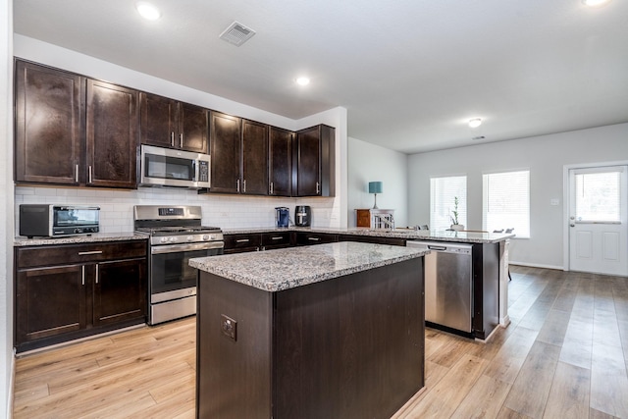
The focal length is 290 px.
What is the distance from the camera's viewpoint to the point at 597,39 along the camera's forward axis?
2.57m

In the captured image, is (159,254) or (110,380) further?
(159,254)

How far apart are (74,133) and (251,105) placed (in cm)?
221

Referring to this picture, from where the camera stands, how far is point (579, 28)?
7.91 feet

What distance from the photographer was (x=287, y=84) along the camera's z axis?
350 cm

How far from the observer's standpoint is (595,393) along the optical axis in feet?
6.00

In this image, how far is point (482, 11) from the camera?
2205mm

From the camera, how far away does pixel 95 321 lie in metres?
2.55

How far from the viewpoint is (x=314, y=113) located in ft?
14.9

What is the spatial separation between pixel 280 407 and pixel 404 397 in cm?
100

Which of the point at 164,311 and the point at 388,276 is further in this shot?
the point at 164,311

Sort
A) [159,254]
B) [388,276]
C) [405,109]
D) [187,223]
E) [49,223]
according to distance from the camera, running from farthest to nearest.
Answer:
[405,109] → [187,223] → [159,254] → [49,223] → [388,276]

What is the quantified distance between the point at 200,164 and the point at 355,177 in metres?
3.59

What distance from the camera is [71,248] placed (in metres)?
2.43

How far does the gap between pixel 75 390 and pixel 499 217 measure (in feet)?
23.5

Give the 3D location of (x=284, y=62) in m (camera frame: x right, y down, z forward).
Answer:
(-0.30, -1.49, 2.98)

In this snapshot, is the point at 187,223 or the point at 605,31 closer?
the point at 605,31

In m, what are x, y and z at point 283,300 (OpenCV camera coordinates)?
(-0.12, 0.34, 1.10)

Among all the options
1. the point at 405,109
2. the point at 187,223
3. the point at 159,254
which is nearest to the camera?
the point at 159,254

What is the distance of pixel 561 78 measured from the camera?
3.30 m

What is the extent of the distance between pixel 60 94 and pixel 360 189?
16.4ft

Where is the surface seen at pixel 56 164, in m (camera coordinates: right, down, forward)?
(-2.21, -0.39, 2.52)

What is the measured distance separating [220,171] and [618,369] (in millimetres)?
3999
